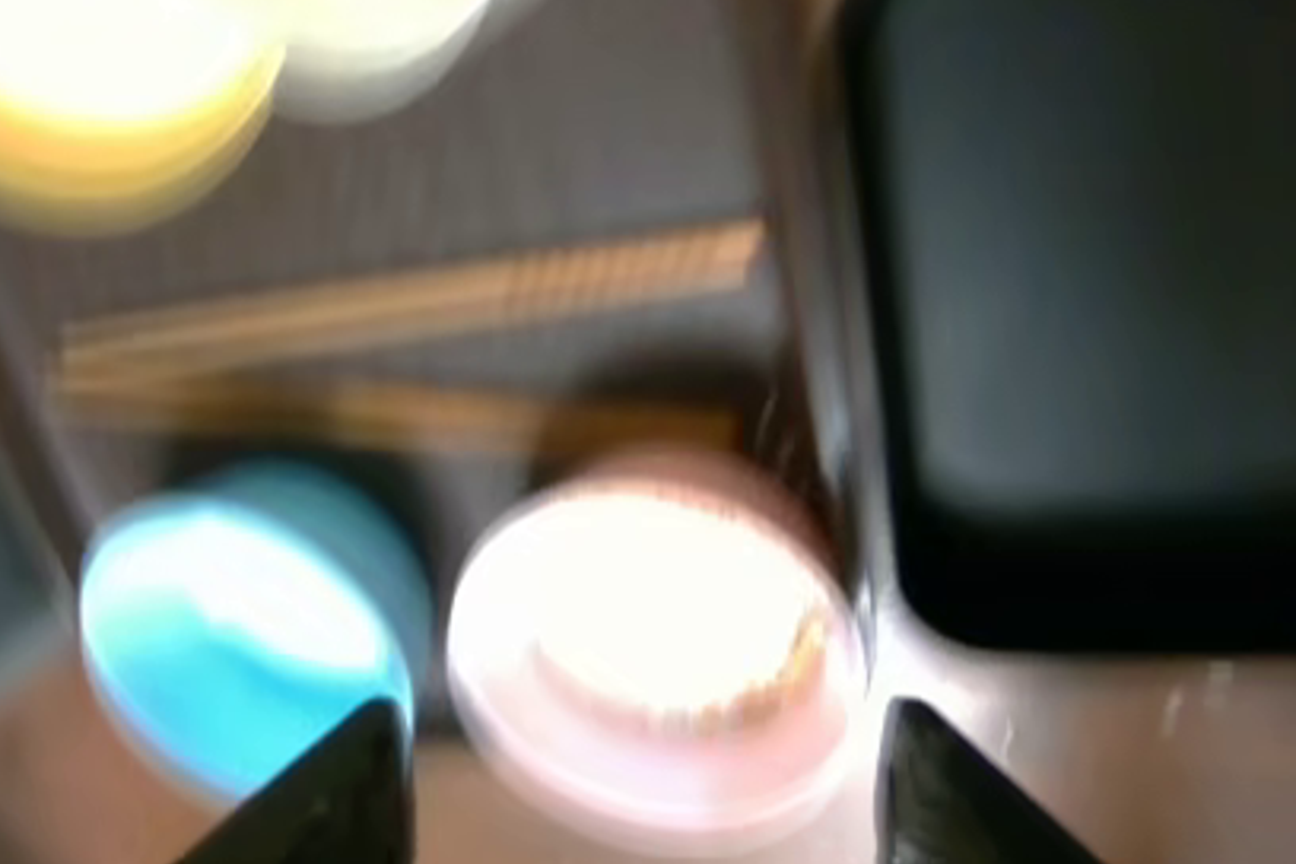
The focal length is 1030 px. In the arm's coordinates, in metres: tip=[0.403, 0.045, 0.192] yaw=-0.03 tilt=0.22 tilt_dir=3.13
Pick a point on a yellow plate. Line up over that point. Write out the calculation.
Yellow plate: pixel (1, 17)
Spot straight below the gripper: (800, 232)
Offset right in the image: about -0.235 m
Offset up in the image: about 0.049 m
Image right, in the arm's axes = (cos(yaw), sin(yaw)) = (cos(-0.03), sin(-0.03)) = (1.000, -0.030)
Image up, in the arm's axes = (-sin(yaw), cos(yaw)) = (0.030, 1.000)
Move = offset right * image right + offset up * image up = -0.235 * (1.000, -0.030) + 0.049 * (0.030, 1.000) = (-0.234, 0.056) m
Target = tip + move = (0.403, 0.045) + (-0.234, 0.056) = (0.169, 0.101) m
Length of the move = sqrt((-0.234)^2 + 0.056^2) = 0.241 m
Lined up before the move (within 0.02 m)? 0.241 >= 0.02, so no
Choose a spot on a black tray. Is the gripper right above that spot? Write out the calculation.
Black tray: pixel (1253, 112)
Spot straight below the gripper: (800, 232)
Offset right in the image: about 0.102 m
Offset up in the image: about 0.035 m
Image right, in the arm's axes = (cos(yaw), sin(yaw)) = (cos(-0.03), sin(-0.03)) = (1.000, -0.030)
Image up, in the arm's axes = (-sin(yaw), cos(yaw)) = (0.030, 1.000)
Move = offset right * image right + offset up * image up = 0.102 * (1.000, -0.030) + 0.035 * (0.030, 1.000) = (0.103, 0.032) m
Target = tip + move = (0.403, 0.045) + (0.103, 0.032) = (0.506, 0.077) m
Length of the move = sqrt(0.103^2 + 0.032^2) = 0.108 m
Lined up (within 0.02 m)? 0.108 >= 0.02, so no
